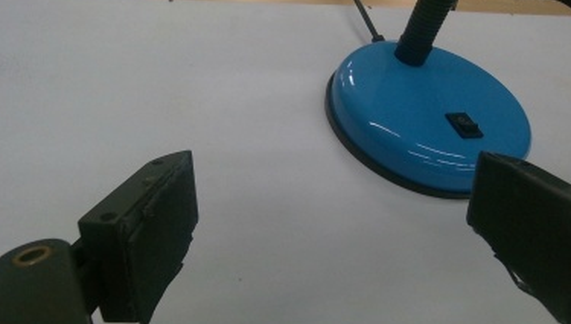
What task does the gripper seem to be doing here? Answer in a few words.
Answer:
Possibly reaching to operate a desk lamp
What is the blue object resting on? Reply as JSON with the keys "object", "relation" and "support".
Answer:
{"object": "blue lamp base", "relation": "on", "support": "white table surface"}
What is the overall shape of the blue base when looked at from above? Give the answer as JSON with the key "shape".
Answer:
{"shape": "round"}
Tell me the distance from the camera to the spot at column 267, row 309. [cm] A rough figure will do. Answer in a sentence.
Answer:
The spot at column 267, row 309 has a depth from the camera of 14 centimetres.
